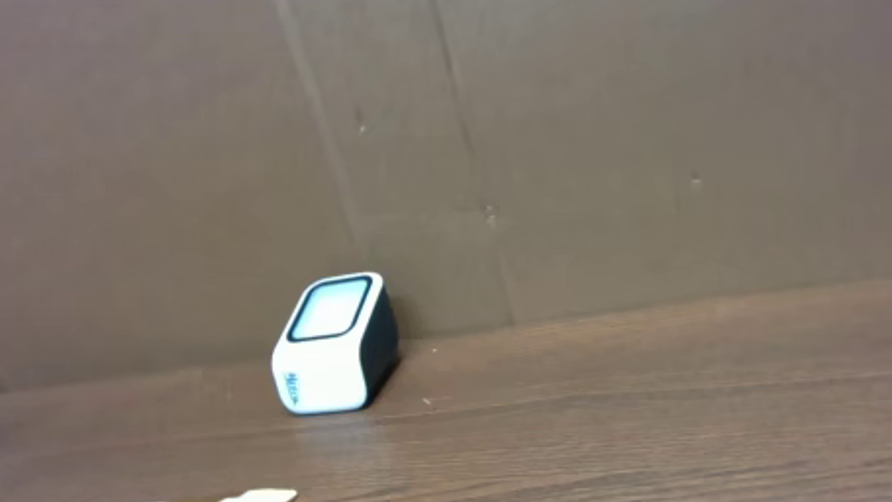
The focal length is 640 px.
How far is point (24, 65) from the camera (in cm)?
65.2
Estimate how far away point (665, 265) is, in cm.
61.3
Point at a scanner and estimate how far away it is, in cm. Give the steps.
Location: (336, 344)
Edge pixels: (273, 353), (397, 335)
Size in pixels = √((397 − 273)² + (353 − 335)²) = 125 px
Physical size ≈ 11.7 cm
Depth = focal length × physical size ÷ size in pixels = 640 × 11.7 ÷ 125 = 59.9 cm
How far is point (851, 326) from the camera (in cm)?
50.2
